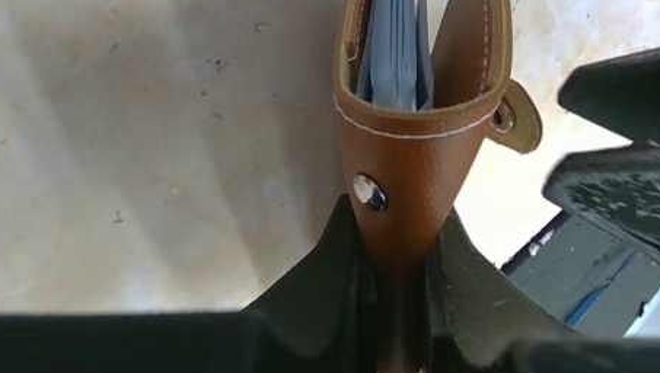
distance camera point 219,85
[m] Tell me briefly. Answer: Measured from the camera, point 219,85 is 0.146 m away.
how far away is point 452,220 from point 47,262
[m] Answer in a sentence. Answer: A string stretched from point 47,262 to point 452,220 would measure 0.082 m.
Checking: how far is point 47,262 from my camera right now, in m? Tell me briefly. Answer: The camera's distance to point 47,262 comes out to 0.136 m.
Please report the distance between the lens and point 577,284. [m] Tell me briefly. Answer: The image puts point 577,284 at a depth of 0.297 m.
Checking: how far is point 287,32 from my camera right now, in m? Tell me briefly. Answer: Point 287,32 sits 0.152 m from the camera.
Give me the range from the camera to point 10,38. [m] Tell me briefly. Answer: The camera is separated from point 10,38 by 0.117 m.
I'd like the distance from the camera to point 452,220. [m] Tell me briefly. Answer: Point 452,220 appears at a camera distance of 0.120 m.
